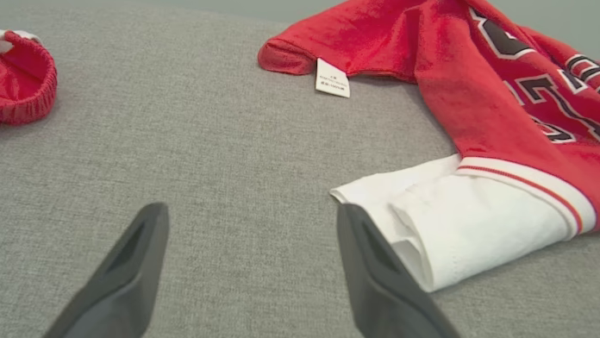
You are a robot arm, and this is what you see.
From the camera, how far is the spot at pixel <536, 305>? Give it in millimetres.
~205 millimetres

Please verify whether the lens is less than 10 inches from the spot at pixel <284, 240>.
yes

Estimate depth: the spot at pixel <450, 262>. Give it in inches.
~7.7 inches

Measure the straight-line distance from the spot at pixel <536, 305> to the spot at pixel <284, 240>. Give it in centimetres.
~12.0 centimetres

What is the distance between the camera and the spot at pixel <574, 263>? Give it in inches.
~9.0 inches

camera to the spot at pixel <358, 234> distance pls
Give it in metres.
~0.094 metres

